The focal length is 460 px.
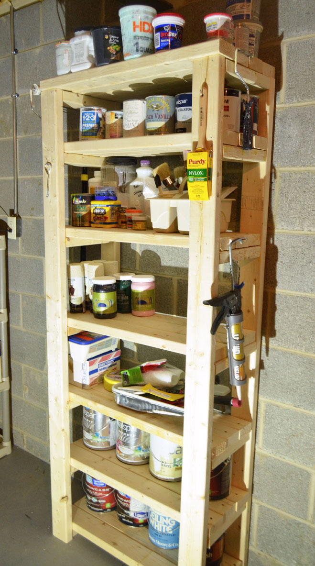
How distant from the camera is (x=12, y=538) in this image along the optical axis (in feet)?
5.96

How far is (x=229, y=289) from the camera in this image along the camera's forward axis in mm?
1585

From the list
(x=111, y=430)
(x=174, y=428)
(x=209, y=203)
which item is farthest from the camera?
(x=111, y=430)

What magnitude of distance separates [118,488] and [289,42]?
4.94ft

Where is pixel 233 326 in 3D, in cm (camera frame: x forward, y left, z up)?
(120, -20, -11)

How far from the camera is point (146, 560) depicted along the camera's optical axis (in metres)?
1.57

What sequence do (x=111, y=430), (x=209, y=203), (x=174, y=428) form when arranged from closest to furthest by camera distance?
(x=209, y=203) < (x=174, y=428) < (x=111, y=430)

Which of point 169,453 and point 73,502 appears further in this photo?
point 73,502

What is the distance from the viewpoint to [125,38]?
1291 millimetres

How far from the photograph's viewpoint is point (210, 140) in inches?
45.5

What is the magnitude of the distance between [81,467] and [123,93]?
1.33 meters

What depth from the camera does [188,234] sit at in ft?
4.29

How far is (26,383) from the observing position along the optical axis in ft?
7.70

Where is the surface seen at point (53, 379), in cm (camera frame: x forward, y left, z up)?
(169, 38, -35)

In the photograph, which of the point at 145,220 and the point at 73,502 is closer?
the point at 145,220

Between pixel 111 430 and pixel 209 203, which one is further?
pixel 111 430

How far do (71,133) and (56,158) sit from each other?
1.56 ft

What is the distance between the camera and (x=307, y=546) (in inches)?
59.3

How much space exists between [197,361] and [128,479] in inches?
23.2

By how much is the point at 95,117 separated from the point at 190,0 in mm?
508

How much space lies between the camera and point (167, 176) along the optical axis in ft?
4.72

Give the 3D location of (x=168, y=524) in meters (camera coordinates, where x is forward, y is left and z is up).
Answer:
(1.58, -0.04, -0.83)

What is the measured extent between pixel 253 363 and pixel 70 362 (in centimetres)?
71
